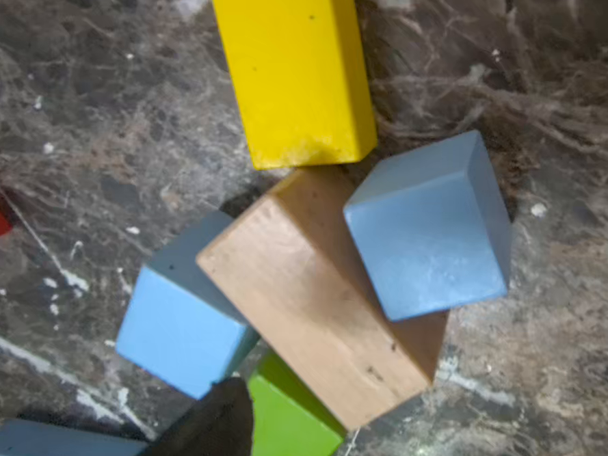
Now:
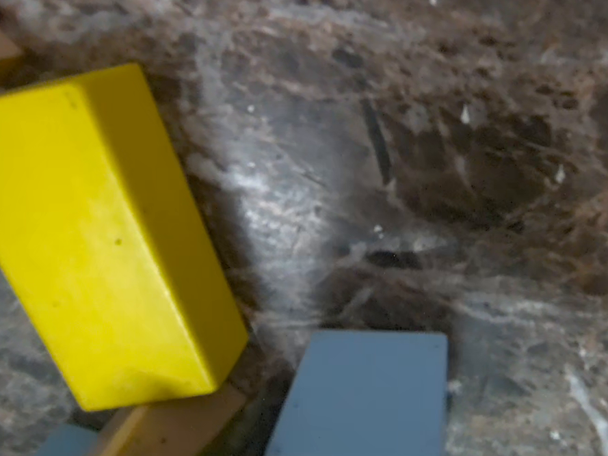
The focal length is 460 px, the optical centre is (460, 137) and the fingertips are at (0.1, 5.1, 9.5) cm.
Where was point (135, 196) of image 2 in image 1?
out of view
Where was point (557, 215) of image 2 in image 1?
out of view
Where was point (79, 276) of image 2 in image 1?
[277, 46]
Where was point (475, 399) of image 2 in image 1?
[555, 225]
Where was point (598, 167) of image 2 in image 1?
out of view
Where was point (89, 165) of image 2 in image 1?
out of view
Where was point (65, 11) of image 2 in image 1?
out of view
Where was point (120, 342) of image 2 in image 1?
[296, 108]
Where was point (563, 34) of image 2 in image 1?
out of view
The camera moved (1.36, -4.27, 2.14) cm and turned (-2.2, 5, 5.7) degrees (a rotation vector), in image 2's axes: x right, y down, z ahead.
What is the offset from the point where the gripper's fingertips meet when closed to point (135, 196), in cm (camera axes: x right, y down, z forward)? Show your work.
Same point in image 1: out of view, so can't triangulate
Estimated depth ≈ 7.8 cm
Right of the camera = (x − centre x) × depth ÷ focal length = (135 − 460) × 7.8 ÷ 460 = -5.5 cm
Down from the camera = (y − centre y) × depth ÷ focal length = (196 − 137) × 7.8 ÷ 460 = 1.0 cm
From the fingertips = (right, down, depth) − fingertips = (-5.5, 1.0, 7.8) − (0.1, 5.1, 9.5) = (-5.6, -4.1, -1.7) cm
Between the fingers? no
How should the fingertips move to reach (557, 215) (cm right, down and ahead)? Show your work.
Same point in image 1: out of view, so can't triangulate
Estimated depth ≈ 9.4 cm
Right of the camera = (x − centre x) × depth ÷ focal length = (557 − 460) × 9.4 ÷ 460 = 2.0 cm
Down from the camera = (y − centre y) × depth ÷ focal length = (215 − 137) × 9.4 ÷ 460 = 1.6 cm
From the fingertips = (right, down, depth) − fingertips = (2.0, 1.6, 9.4) − (0.1, 5.1, 9.5) = (1.9, -3.5, -0.1) cm
Between the fingers? no
